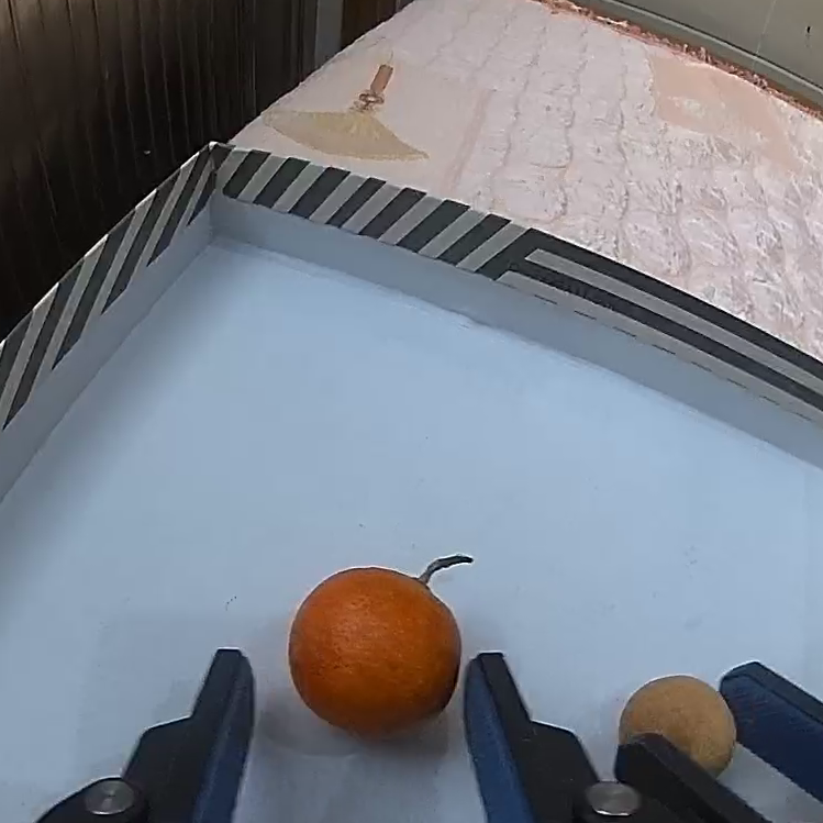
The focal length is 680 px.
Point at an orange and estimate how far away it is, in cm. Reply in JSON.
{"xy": [373, 640], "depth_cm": 11.1}
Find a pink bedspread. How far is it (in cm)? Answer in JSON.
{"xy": [543, 114], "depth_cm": 28.4}
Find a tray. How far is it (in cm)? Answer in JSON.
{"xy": [299, 371], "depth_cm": 17.8}
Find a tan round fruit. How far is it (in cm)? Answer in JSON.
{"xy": [684, 709], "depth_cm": 11.7}
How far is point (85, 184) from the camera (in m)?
0.364
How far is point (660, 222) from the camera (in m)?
0.244
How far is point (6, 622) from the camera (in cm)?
13.7
